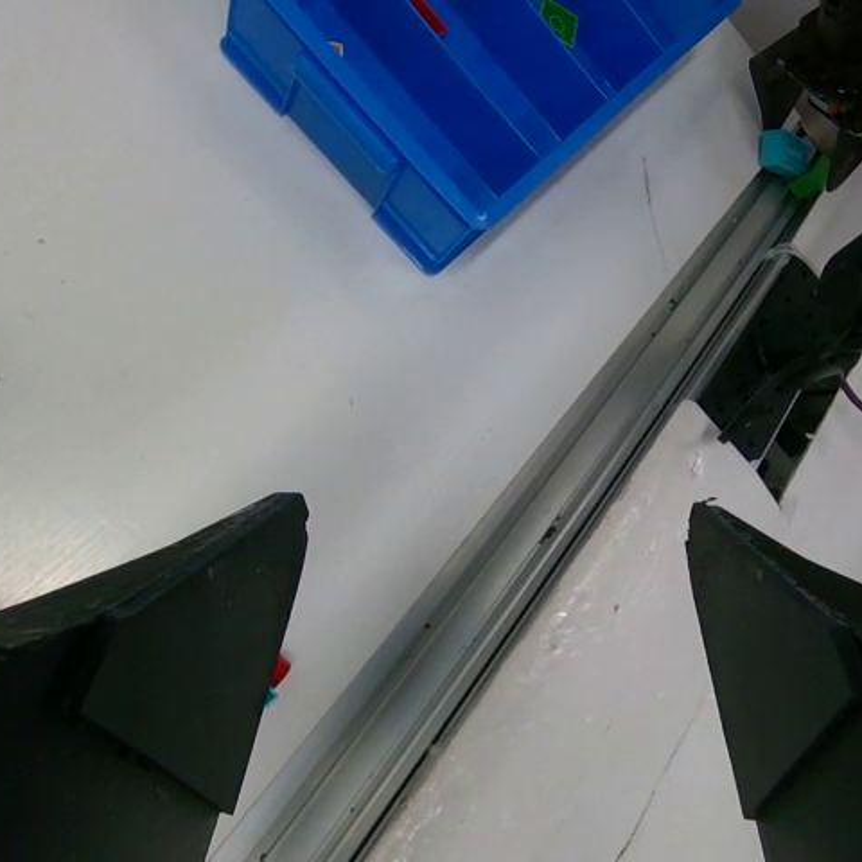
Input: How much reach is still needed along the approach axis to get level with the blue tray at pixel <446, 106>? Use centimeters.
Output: 38.0 centimetres
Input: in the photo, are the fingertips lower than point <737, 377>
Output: yes
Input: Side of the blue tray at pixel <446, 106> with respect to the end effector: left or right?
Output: left
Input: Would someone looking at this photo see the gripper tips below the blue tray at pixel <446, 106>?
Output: yes
